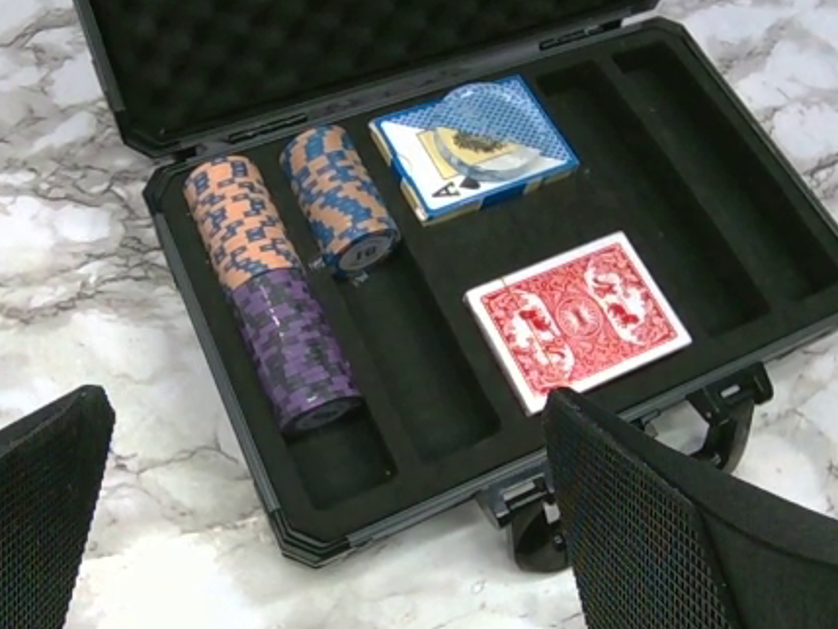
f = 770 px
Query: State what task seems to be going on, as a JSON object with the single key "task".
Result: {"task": "packing or unpacking a poker set in a case"}
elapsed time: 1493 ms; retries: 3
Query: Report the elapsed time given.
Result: 1493 ms
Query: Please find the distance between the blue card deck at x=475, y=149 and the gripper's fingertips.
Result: 268 millimeters away.
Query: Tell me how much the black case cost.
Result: I can't tell the case's price from a photo.
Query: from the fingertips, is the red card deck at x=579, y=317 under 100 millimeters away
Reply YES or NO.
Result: NO
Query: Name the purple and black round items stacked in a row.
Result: Poker chips
